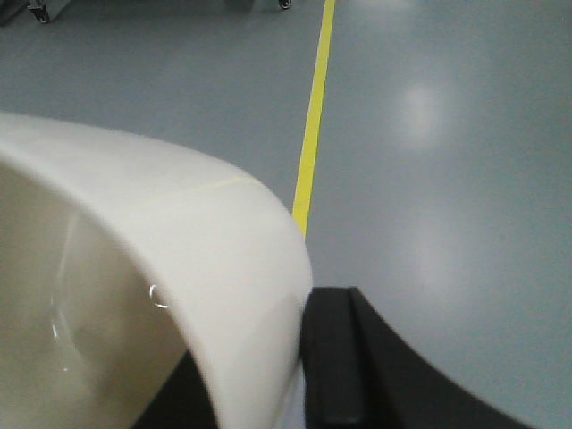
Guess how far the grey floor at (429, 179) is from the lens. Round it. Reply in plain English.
The grey floor at (429, 179) sits about 5 ft away.
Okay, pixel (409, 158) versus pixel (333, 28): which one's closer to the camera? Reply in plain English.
Pixel (409, 158) is the nearer one.
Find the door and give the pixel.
I don't see the door anywhere in the frame.
